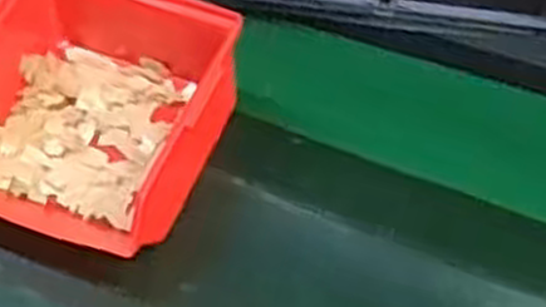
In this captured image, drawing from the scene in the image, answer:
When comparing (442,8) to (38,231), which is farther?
(442,8)

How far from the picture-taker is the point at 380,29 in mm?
570

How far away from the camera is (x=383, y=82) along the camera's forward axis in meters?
0.556

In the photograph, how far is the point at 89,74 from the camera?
0.544 metres

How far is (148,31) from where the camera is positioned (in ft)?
1.833

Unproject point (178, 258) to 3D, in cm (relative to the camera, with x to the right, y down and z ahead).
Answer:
(-4.6, 5.2, 48.7)

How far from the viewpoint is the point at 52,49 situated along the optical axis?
21.63 inches

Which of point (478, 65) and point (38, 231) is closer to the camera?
point (38, 231)

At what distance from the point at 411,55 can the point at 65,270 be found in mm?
228

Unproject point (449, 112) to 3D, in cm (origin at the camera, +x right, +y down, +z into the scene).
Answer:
(10.0, -2.3, 55.4)

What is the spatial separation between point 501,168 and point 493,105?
0.131 feet

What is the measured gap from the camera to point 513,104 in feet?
1.825

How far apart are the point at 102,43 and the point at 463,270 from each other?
0.236 metres

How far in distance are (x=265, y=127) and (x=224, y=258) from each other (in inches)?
3.36

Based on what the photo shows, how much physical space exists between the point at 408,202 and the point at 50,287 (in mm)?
184

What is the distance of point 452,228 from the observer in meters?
0.502

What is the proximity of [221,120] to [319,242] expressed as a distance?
86mm

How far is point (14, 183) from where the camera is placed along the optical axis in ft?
1.666

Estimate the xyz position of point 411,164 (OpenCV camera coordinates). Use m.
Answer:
(0.075, 0.006, 0.536)

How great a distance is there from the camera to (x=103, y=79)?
0.543 meters
